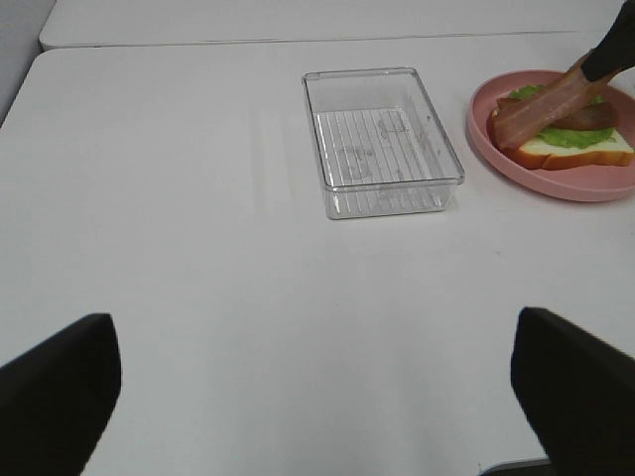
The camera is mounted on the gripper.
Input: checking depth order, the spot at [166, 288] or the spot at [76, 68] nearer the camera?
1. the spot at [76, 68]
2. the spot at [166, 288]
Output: 2.
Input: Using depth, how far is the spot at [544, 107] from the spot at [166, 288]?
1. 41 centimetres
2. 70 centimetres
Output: 1.
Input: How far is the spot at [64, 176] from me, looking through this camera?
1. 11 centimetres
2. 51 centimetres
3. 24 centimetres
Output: 2.
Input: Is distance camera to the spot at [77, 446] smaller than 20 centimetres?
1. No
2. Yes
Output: 2.
